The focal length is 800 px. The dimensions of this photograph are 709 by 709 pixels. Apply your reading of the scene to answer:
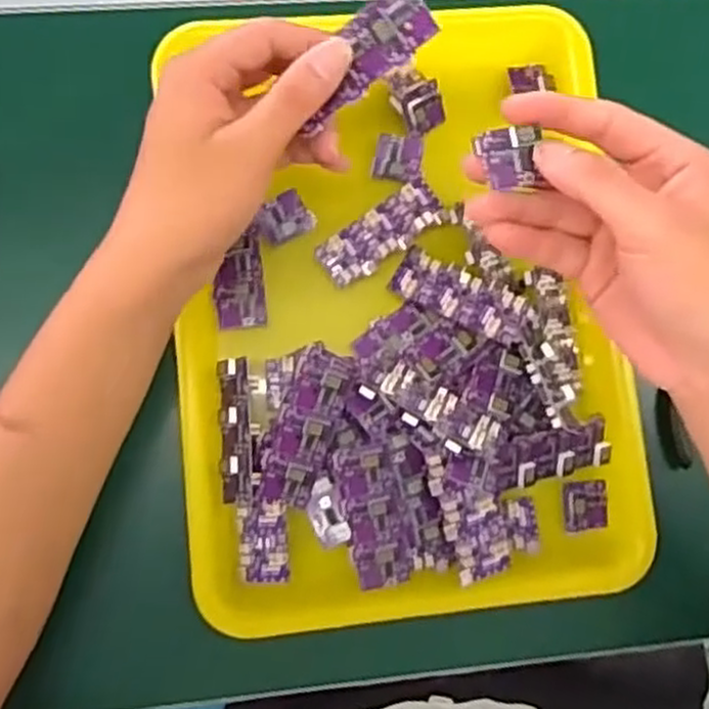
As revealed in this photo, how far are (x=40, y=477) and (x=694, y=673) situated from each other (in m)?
0.491

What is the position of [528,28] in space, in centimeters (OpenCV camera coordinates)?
(10.2, -19.2, 46.7)

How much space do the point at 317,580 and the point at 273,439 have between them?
0.274 ft

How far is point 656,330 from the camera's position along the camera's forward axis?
33.8cm

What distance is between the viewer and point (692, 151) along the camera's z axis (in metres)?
0.337

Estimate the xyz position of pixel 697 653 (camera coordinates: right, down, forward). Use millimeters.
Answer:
(254, 221, 599)

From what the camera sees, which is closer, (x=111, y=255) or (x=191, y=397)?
(x=111, y=255)

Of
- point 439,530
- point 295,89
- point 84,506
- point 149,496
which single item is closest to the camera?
point 295,89

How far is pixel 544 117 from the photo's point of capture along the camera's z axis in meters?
0.340

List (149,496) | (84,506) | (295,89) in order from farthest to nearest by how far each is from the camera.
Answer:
1. (149,496)
2. (84,506)
3. (295,89)

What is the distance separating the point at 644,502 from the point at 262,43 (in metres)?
0.316

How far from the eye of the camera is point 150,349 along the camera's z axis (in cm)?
36.4

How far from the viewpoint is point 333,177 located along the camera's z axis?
18.33 inches

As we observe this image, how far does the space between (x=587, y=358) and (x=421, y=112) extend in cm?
17.5

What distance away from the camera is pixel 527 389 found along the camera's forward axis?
444mm

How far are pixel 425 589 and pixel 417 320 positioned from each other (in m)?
0.150

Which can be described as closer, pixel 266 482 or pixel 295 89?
pixel 295 89

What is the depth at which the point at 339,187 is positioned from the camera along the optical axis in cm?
46.5

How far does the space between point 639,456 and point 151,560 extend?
0.983ft

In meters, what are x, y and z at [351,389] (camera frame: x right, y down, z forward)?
(-0.002, 0.018, 0.415)

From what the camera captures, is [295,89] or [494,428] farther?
[494,428]

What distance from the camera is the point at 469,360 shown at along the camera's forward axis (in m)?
0.436

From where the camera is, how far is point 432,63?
472 mm
